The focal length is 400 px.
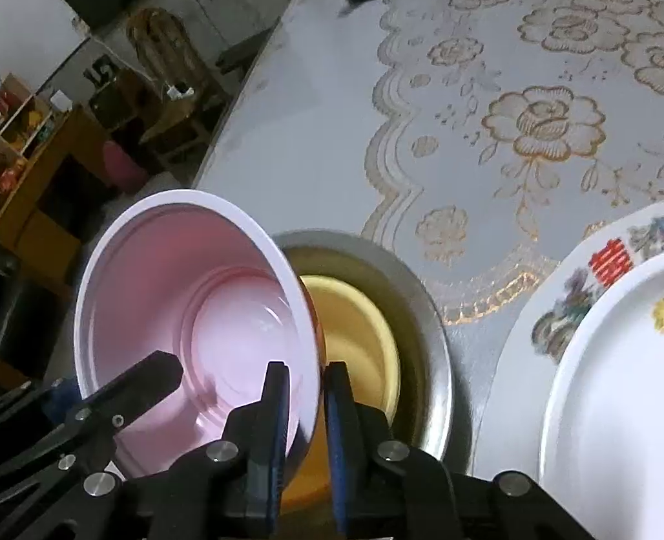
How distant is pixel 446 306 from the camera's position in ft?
0.673

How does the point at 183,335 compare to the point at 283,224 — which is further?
the point at 283,224

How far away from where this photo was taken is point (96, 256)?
0.140m

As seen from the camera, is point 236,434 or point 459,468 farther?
point 459,468

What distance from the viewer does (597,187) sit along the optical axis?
195mm

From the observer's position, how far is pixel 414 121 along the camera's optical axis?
0.975ft

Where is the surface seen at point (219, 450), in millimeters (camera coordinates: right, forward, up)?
(-24, 78, -39)

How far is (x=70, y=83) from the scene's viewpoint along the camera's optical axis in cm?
210.6

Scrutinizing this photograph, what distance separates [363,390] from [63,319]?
266.9 centimetres

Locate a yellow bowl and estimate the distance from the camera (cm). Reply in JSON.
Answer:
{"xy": [352, 334], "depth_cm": 19.7}

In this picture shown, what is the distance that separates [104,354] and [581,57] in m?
0.393

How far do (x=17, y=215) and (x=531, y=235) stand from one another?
103.46 inches

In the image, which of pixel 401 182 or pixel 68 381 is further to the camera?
pixel 401 182

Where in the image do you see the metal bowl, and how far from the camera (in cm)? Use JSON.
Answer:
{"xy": [420, 314], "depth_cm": 15.1}

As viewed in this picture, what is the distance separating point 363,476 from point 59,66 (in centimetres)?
303.7

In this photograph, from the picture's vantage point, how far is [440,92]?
304mm

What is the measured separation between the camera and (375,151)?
30.0cm

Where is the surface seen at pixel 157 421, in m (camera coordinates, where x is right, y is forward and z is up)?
(-0.076, 0.154, -0.067)

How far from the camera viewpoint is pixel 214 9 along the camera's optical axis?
1723mm
